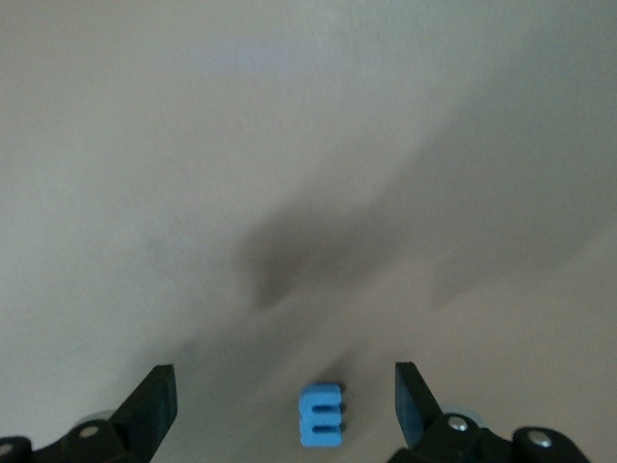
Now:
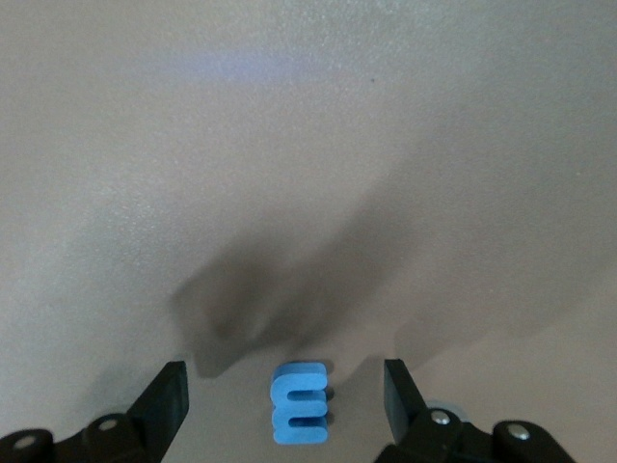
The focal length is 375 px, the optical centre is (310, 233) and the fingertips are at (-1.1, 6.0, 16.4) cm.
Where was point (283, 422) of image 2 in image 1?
[308, 430]
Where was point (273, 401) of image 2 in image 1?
[301, 413]
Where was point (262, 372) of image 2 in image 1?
[292, 390]
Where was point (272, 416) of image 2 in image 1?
[299, 424]
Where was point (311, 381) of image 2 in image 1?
[329, 398]
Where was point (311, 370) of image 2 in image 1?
[329, 390]
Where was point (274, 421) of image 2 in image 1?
[301, 428]
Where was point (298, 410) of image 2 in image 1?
[319, 420]
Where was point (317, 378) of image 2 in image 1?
[334, 396]
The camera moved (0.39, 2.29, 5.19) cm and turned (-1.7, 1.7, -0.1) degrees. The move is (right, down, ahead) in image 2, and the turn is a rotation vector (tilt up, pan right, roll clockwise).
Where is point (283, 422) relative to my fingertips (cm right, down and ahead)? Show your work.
In image 1: (308, 430)
Lens distortion: small
Corrected for the turn = (308, 430) rotated by (1.7, -1.7, 0.1) degrees = (297, 416)
Shift in x = 297 - 283 = 14 px
Pixels from centre = 297 - 310 = -13 px
Depth = (focal length × move right - pixels from centre × move ahead) / shift = (375 × 0.39 - (-13) × 5.19) / 14 = (146.25 - (-67.47)) / 14 = 213.72 / 14 = 15.3 cm
Right of the camera = (x - centre x) × depth / focal length = (283 - 310) × 15.3 / 375 = -1.1 cm
Down from the camera = (y - centre y) × depth / focal length = (422 - 233) × 15.3 / 375 = 7.7 cm
From the fingertips = (right, down, depth) - fingertips = (-1.1, 7.7, 15.3) - (-1.1, 6.0, 16.4) = (0.0, 1.7, -1.1) cm
If I closed now, would that point be between the fingertips? maybe
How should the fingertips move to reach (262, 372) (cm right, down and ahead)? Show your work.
In image 1: (292, 390)
Lens distortion: small
Corrected for the turn = (292, 390) rotated by (1.7, -1.7, 0.1) degrees = (281, 377)
Shift in x = 281 - 262 = 19 px
Pixels from centre = 281 - 310 = -29 px
Depth = (focal length × move right - pixels from centre × move ahead) / shift = (375 × 0.39 - (-29) × 5.19) / 19 = (146.25 - (-150.51)) / 19 = 296.76 / 19 = 15.6 cm
Right of the camera = (x - centre x) × depth / focal length = (262 - 310) × 15.6 / 375 = -2.0 cm
Down from the camera = (y - centre y) × depth / focal length = (372 - 233) × 15.6 / 375 = 5.8 cm
From the fingertips = (right, down, depth) - fingertips = (-2.0, 5.8, 15.6) - (-1.1, 6.0, 16.4) = (-0.9, -0.2, -0.8) cm
If I closed now, would that point be between the fingertips? yes
